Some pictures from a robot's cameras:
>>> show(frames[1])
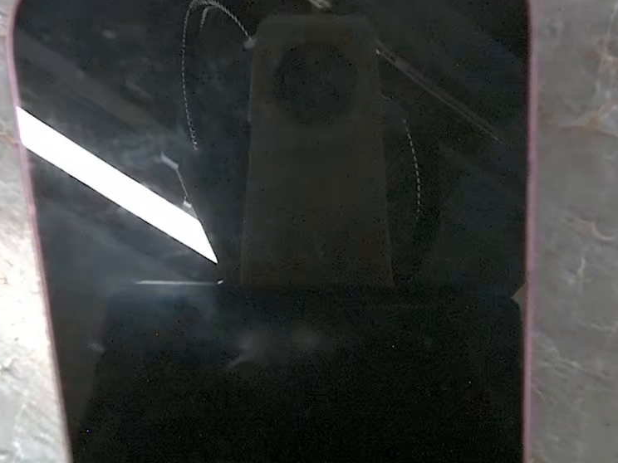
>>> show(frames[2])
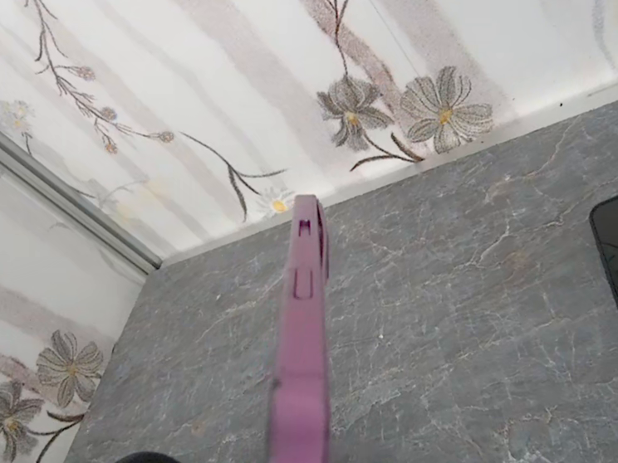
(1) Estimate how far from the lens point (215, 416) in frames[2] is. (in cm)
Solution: Depth: 64.0 centimetres.
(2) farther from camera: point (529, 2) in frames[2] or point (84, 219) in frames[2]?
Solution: Point (84, 219) in frames[2], it's more distant.
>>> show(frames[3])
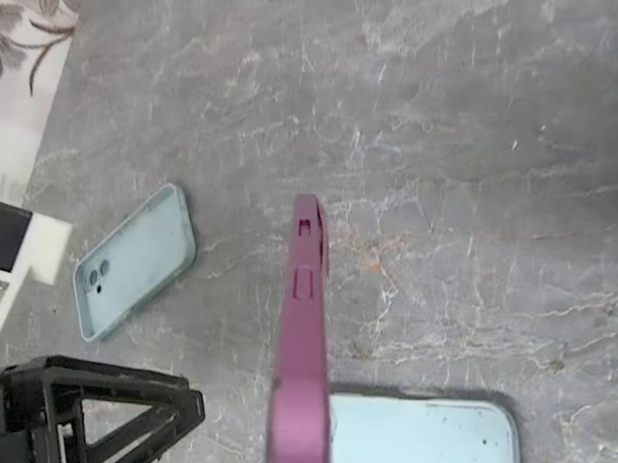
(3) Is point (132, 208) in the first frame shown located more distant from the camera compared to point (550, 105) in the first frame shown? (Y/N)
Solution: N
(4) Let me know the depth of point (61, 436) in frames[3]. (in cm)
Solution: The depth is 26.0 centimetres.
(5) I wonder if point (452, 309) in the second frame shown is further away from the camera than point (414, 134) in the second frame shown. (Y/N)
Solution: N
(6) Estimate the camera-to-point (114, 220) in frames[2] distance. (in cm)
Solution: Its depth is about 95.8 centimetres.
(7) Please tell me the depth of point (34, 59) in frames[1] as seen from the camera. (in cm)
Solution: Around 7.4 centimetres.
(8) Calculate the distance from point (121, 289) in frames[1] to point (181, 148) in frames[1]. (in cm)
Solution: Estimated: 2.1 centimetres.
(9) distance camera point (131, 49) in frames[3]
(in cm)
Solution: About 57.8 centimetres.
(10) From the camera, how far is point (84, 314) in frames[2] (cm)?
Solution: I'd estimate 91.9 centimetres.
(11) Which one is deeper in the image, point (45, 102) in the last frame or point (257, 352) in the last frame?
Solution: The more distant is point (45, 102) in the last frame.
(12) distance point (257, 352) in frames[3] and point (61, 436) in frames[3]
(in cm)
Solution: approx 15.1 centimetres
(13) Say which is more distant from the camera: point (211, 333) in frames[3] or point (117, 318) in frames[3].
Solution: The farther one is point (117, 318) in frames[3].
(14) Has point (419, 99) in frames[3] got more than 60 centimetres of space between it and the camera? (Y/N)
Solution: N
